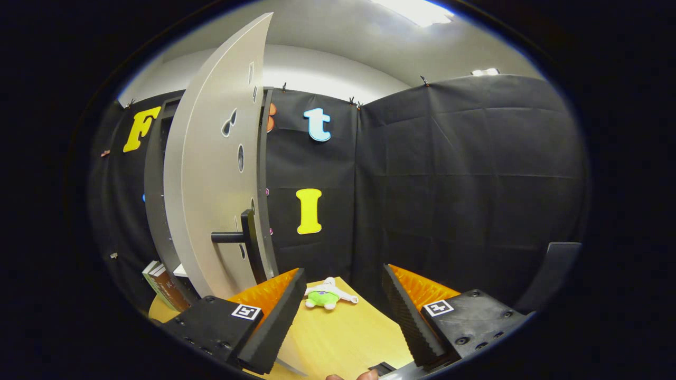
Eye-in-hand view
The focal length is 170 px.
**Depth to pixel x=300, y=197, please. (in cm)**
Estimated at 106.0cm.

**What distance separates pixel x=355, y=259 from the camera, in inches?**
I'd say 51.9in.

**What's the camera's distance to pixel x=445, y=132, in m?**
Looks like 0.688m.

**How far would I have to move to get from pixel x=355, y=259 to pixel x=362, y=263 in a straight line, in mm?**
Roughly 84mm in a straight line.

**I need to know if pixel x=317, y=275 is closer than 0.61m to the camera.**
nope

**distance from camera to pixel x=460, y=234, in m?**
About 0.655m.

